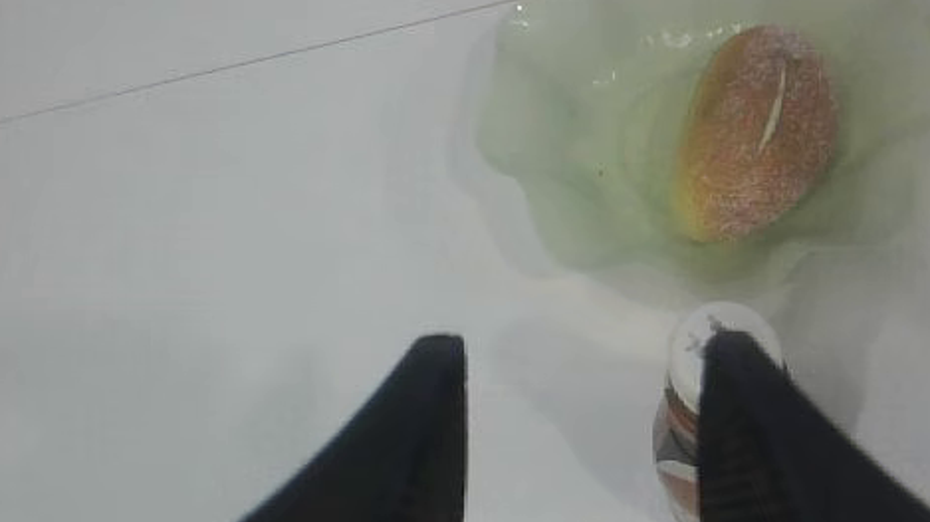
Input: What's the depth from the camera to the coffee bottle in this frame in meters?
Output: Around 0.331 metres.
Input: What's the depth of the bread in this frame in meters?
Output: Around 0.428 metres.
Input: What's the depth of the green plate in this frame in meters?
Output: Around 0.498 metres.
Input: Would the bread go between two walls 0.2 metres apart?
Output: yes
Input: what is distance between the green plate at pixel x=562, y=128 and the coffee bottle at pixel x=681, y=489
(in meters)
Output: It's about 0.213 metres.
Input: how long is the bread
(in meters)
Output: Approximately 0.102 metres.
